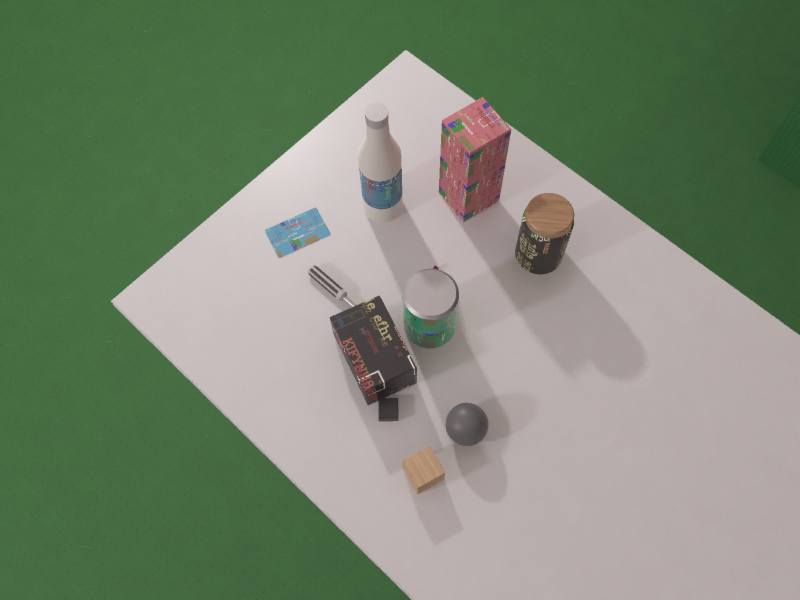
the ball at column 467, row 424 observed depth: 43 inches
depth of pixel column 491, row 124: 44 inches
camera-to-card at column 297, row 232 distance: 50 inches
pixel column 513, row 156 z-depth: 52 inches
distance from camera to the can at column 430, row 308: 43 inches
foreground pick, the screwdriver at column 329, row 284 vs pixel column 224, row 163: the screwdriver at column 329, row 284
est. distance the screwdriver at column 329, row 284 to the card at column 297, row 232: 4 inches
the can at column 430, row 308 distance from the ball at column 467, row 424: 6 inches
